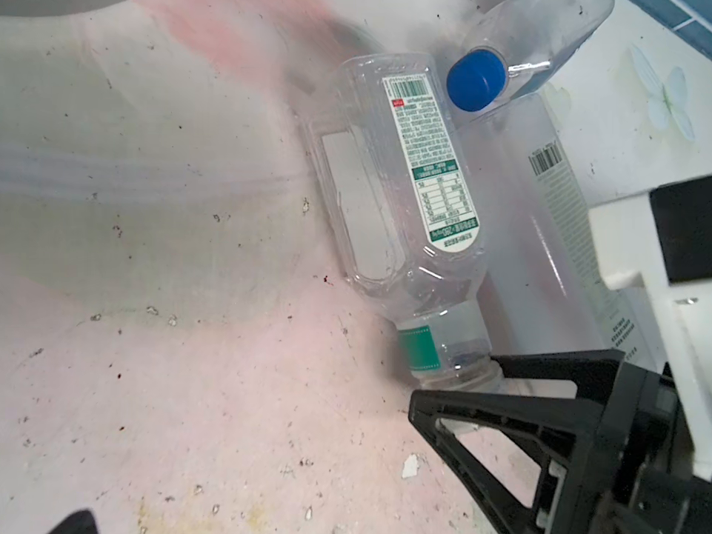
- Could you work out how far sideways the hand has to go to line up with the blue-capped bottle @ (534, 24), in millimetres?
- right by 122 mm
- Say the depth of the blue-capped bottle @ (534, 24). Report lengths in millimetres.
- roughly 304 mm
